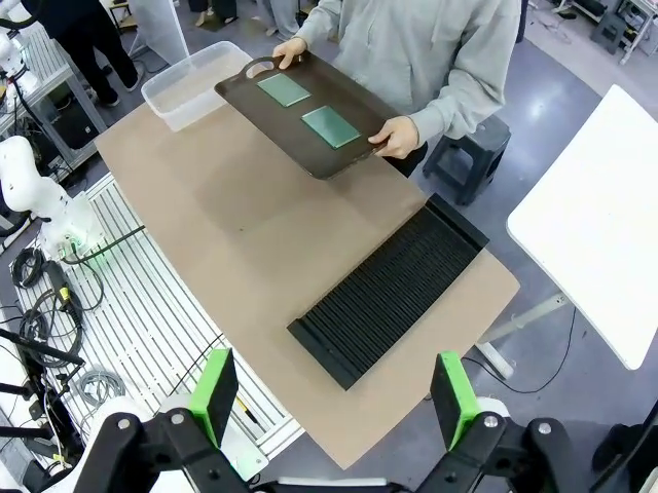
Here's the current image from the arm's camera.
hey which is further back, the spot at pixel 503,368 or the spot at pixel 129,46

spot at pixel 129,46

hey which is further back, the spot at pixel 607,460 or the spot at pixel 394,106

spot at pixel 607,460

hey which is further back, the spot at pixel 430,432 or the spot at pixel 470,275

spot at pixel 430,432

How far would I have to move to get from the spot at pixel 243,228 to the spot at pixel 430,432 in a straight line (m)?

1.27

Is the spot at pixel 243,228 less than 0.45 metres out from the lens?

no

I need the actual distance from the spot at pixel 470,275 to the spot at pixel 503,368, not the on-screen one. Measure in m.

1.01

What's the as-the-crow-flies distance from the spot at pixel 607,460 to the spot at pixel 129,46 (m)?

4.38

